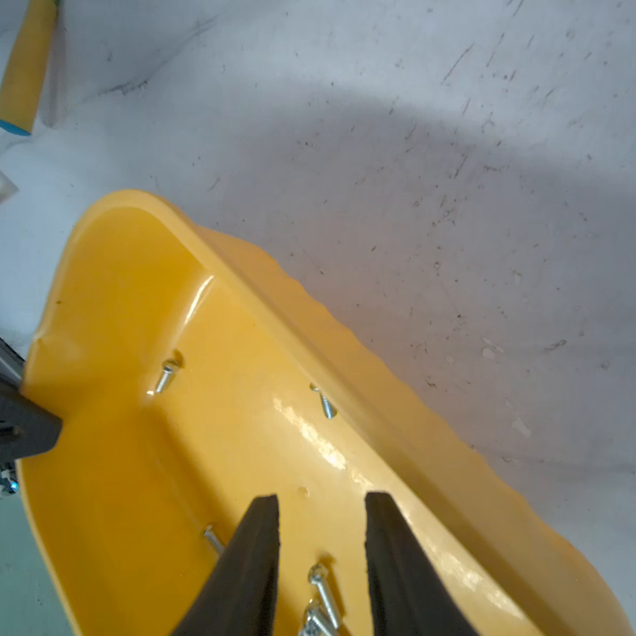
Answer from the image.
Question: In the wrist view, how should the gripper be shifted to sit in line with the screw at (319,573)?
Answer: 0.0 inches left, then 4.7 inches down

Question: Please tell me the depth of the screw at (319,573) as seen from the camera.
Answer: about 7.8 inches

